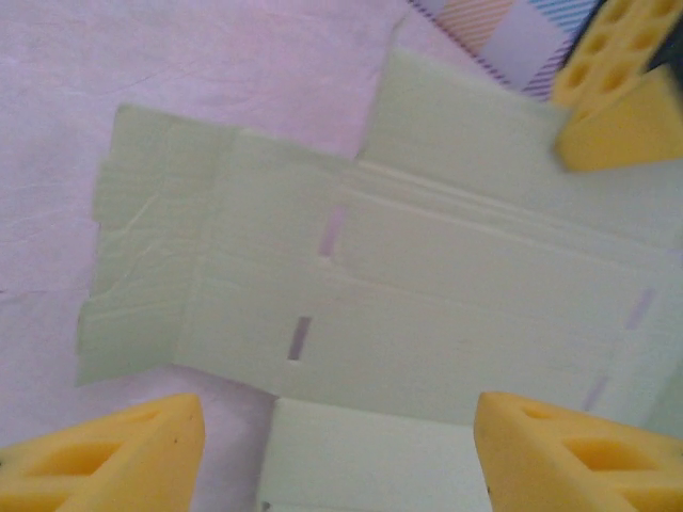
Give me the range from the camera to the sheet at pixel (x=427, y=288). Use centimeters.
roughly 16.5 cm
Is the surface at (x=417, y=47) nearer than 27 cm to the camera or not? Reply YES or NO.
NO
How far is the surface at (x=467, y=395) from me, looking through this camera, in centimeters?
roughly 18.6 cm
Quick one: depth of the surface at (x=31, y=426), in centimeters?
roughly 15.2 cm
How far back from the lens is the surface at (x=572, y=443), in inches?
roughly 2.7 in
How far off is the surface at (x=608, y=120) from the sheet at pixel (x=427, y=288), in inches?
roughly 3.3 in
